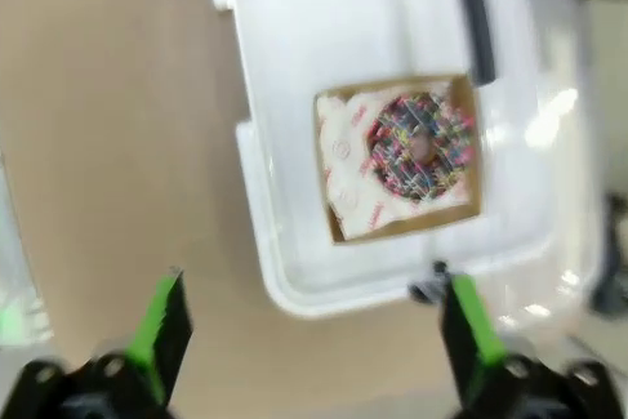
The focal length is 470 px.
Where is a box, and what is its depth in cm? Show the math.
Pixel: (463, 98)
Edges: (318, 169), (480, 144)
Size in the image = sqrt((480 - 318)^2 + (169 - 144)^2) = 164 px
Actual size ≈ 14.6 cm
Depth = focal length * actual size / size in the image = 470 * 14.6 / 164 = 41.8 cm
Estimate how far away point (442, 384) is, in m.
0.453
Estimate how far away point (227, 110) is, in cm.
41.2
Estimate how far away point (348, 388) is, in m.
0.447
